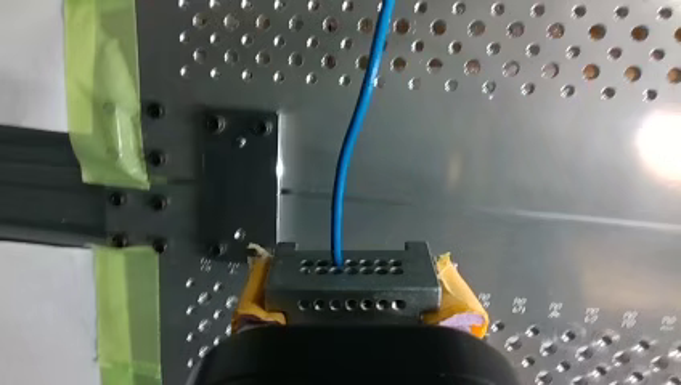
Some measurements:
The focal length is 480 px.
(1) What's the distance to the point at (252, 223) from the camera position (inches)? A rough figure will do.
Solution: 12 in
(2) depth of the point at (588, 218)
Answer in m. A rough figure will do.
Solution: 0.27 m
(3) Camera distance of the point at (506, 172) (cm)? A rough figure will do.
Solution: 27 cm
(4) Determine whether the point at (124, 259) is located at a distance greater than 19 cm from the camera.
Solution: yes
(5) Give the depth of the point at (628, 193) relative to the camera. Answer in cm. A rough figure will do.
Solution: 26 cm
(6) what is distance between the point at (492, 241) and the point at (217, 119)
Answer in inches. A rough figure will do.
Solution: 7 in
